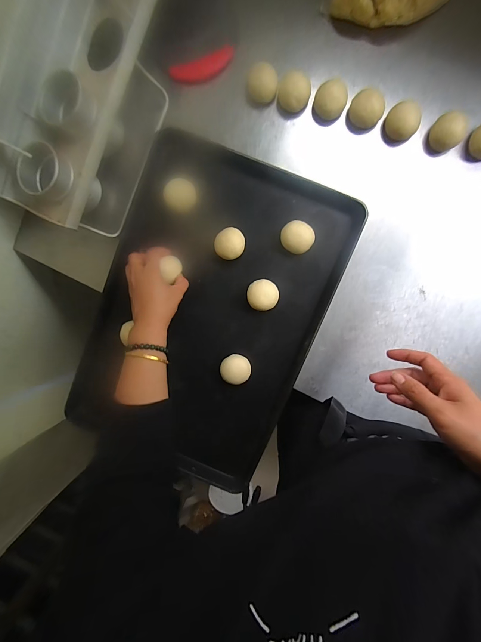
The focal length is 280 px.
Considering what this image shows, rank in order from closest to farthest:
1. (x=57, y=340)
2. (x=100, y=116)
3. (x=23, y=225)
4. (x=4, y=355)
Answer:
(x=100, y=116), (x=23, y=225), (x=4, y=355), (x=57, y=340)

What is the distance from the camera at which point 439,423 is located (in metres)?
0.299

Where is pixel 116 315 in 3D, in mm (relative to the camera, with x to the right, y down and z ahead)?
(-249, -10, 569)

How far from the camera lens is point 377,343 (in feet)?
1.758

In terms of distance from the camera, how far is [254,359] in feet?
1.837

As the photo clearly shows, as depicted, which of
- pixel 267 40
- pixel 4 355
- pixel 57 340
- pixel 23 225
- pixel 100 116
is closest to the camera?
pixel 100 116

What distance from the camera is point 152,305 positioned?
1.485 feet

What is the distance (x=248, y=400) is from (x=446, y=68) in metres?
0.675

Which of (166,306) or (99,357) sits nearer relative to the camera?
(166,306)

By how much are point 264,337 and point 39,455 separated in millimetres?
741

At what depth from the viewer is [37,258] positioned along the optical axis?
0.561 metres

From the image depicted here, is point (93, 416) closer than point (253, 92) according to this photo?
No

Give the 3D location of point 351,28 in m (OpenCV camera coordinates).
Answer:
(0.190, -0.499, 0.483)

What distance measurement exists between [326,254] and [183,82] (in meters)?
0.417

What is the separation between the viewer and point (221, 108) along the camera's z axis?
0.530 metres

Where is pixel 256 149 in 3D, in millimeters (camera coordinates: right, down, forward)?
(30, -314, 518)

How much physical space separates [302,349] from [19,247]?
60.6 cm

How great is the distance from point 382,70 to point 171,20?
0.375 metres

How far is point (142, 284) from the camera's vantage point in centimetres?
46.2

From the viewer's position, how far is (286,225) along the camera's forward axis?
50.4 centimetres

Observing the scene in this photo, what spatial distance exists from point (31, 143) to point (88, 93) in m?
0.123

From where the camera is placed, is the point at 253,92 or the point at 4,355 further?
the point at 4,355

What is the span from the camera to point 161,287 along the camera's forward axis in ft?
1.556
